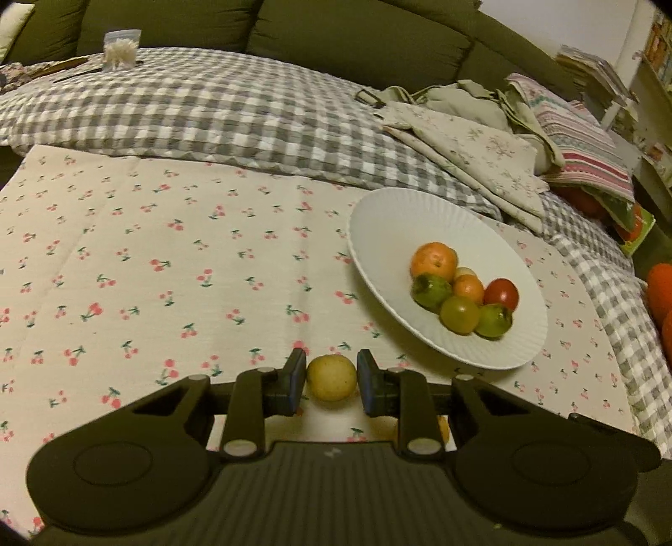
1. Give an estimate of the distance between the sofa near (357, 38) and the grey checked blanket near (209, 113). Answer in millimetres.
578 millimetres
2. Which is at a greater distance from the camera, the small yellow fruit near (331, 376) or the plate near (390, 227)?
the plate
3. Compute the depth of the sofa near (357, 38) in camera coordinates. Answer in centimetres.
63.1 centimetres
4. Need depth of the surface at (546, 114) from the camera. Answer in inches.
20.1 inches
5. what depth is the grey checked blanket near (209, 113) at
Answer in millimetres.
314 millimetres
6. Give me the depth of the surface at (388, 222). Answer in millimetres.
293 millimetres
